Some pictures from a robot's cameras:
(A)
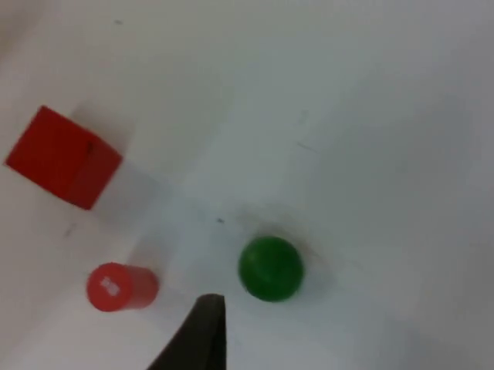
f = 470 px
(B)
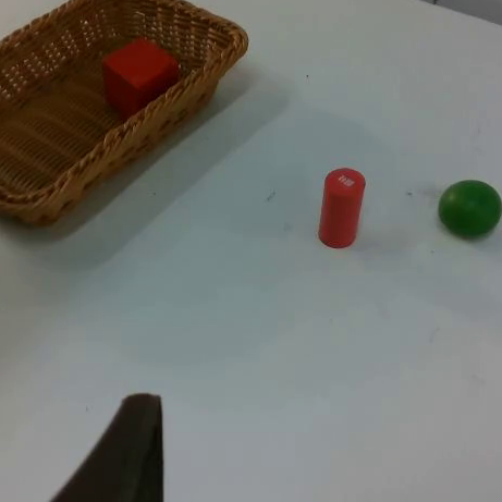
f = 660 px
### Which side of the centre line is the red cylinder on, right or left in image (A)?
left

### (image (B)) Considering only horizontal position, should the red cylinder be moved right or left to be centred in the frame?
left

